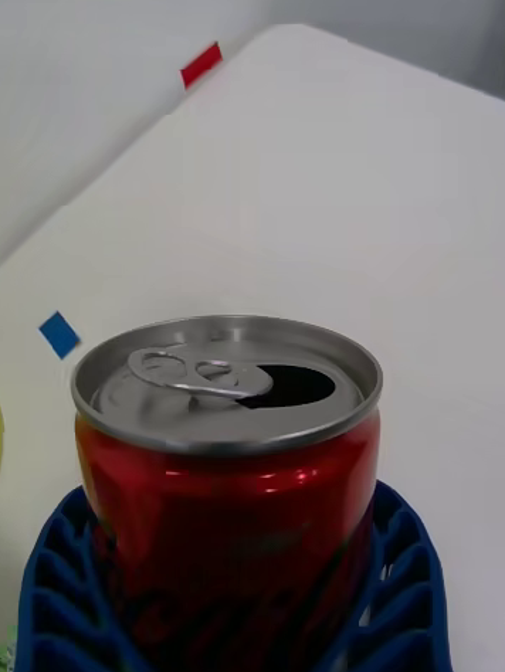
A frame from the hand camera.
Question: Along the viewing direction, how far away is the point at (412,114)? (Unit: inches)
Answer: Maybe 15.9 inches.

Question: the point at (501,628) further than 20 inches from cam
Write 1 for yes and 0 for no.
Answer: 0

Question: Find the distance between the point at (417,243) and the camera. (Unit: inches)
Answer: Roughly 14.0 inches.

Question: Tell me by how much the point at (267,114) is farther from the camera than the point at (400,421). (Unit: inches)
Answer: 5.2 inches, approximately.

